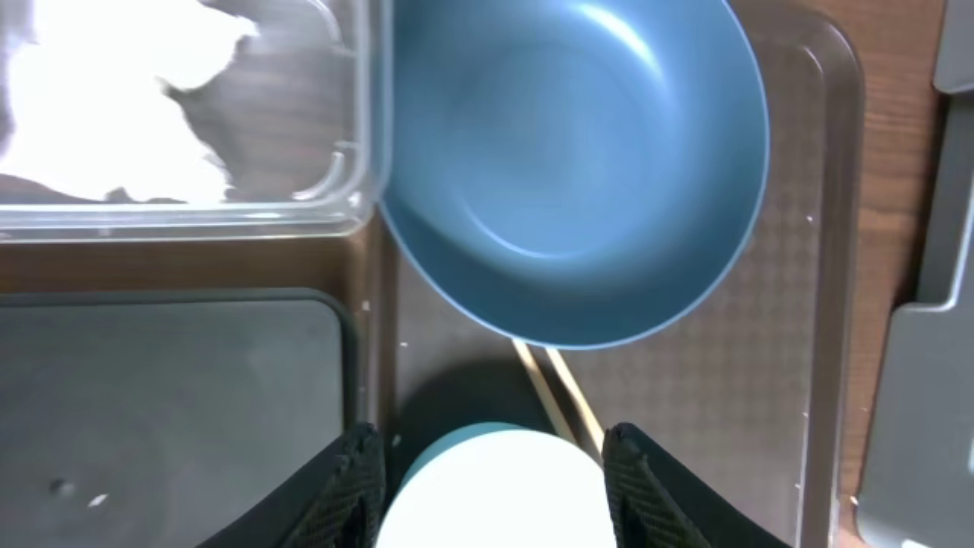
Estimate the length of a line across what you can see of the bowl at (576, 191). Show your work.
Physical size ≈ 18.7 cm
Edges: (393, 174), (766, 174)
Size in the image = 766 − 393 = 373 px
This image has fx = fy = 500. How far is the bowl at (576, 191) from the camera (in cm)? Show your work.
Distance = focal length × physical size / size in the image = 500 × 18.7 / 373 = 25.1 cm
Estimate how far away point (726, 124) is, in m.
0.260
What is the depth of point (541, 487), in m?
0.275
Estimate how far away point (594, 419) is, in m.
0.287
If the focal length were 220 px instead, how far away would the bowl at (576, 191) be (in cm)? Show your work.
Distance = focal length × physical size / size in the image = 220 × 18.7 / 373 = 11.0 cm
